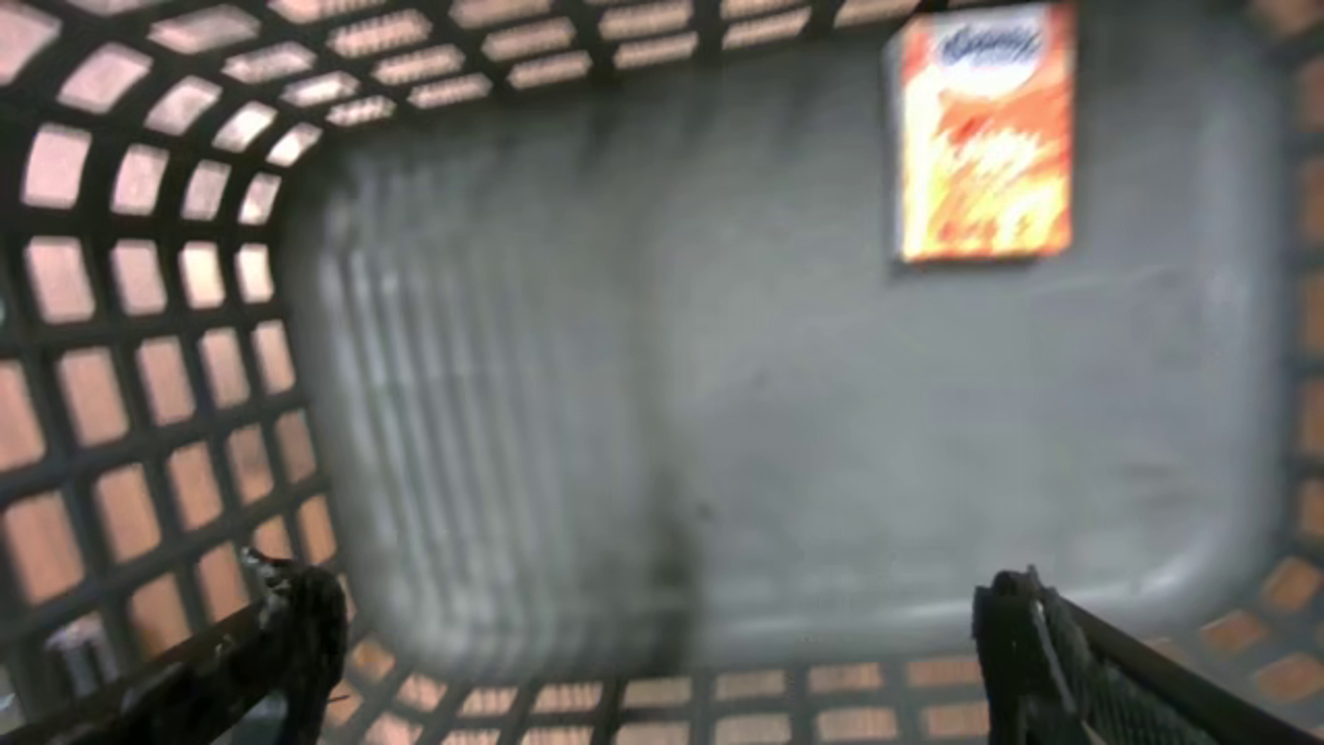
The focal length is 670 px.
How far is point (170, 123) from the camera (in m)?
0.195
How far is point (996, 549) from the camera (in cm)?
26.1
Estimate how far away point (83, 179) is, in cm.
18.3
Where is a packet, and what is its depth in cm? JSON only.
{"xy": [985, 129], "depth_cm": 21.0}
